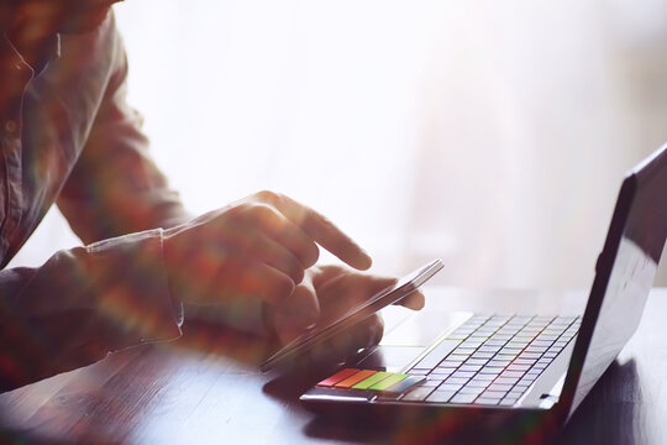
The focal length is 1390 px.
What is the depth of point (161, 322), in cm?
103.7
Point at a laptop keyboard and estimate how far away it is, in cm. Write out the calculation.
Location: (492, 359)
Endpoints: (402, 397), (579, 324)
Apparent size = sqrt((579 - 402)**2 + (397 - 324)**2) = 191 px
Physical size ~ 13.4 cm
Distance from the camera = focal length * physical size / apparent size = 1390 * 13.4 / 191 = 97.5 cm
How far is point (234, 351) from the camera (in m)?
1.072
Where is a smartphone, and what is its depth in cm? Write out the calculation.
Location: (351, 318)
Endpoints: (261, 368), (441, 263)
Apparent size = sqrt((441 - 261)**2 + (368 - 263)**2) = 208 px
Physical size ~ 15.0 cm
Distance from the camera = focal length * physical size / apparent size = 1390 * 15.0 / 208 = 100.2 cm
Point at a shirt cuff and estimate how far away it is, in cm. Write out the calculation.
Location: (136, 288)
Endpoints: (121, 236), (151, 340)
Apparent size = sqrt((151 - 121)**2 + (340 - 236)**2) = 108 px
Physical size ~ 8.1 cm
Distance from the camera = focal length * physical size / apparent size = 1390 * 8.1 / 108 = 104.2 cm
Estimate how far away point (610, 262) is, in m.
0.791
